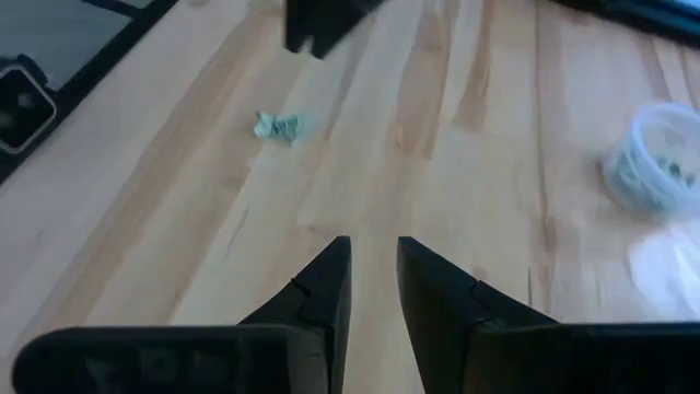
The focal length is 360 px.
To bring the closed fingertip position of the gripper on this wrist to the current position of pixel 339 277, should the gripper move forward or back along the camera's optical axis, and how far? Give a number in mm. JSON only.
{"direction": "back", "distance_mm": 32}

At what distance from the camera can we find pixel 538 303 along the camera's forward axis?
0.827 ft

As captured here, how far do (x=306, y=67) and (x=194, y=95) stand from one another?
0.10m

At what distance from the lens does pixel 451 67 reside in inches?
14.33

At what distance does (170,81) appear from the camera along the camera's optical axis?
11.45 inches

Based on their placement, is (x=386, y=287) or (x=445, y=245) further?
(x=445, y=245)

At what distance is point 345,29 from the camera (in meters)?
0.20

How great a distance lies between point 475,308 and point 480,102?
12.62 inches

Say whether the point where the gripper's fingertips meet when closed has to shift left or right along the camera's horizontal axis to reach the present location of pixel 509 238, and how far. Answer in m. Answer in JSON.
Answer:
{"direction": "right", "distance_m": 0.114}

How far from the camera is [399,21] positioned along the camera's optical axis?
0.39 m

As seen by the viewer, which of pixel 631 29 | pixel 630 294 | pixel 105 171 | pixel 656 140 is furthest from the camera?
pixel 631 29

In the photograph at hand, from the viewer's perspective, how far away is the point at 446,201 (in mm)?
281

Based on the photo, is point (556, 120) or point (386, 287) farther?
point (556, 120)

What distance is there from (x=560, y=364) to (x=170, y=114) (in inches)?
11.75

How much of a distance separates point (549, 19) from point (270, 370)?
0.54 metres

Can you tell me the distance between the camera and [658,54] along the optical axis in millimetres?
448

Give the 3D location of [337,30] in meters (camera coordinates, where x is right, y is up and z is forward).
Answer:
(-0.006, 0.093, 0.200)

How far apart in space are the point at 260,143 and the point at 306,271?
213 mm

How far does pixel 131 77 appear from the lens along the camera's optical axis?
11.27 inches

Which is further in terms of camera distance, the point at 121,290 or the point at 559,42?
the point at 559,42

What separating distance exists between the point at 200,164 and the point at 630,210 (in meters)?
0.36

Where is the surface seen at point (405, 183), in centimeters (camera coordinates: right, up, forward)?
(4.5, 1.0, 28.3)

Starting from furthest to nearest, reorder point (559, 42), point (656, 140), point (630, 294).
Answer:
point (559, 42)
point (656, 140)
point (630, 294)

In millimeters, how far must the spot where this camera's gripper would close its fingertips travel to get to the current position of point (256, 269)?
142

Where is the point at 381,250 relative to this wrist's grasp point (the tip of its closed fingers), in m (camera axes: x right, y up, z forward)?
(0.013, -0.020, 0.142)

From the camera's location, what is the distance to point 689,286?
0.28 metres

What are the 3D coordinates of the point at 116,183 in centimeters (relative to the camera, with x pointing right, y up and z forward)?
(-15.8, 0.8, 24.0)
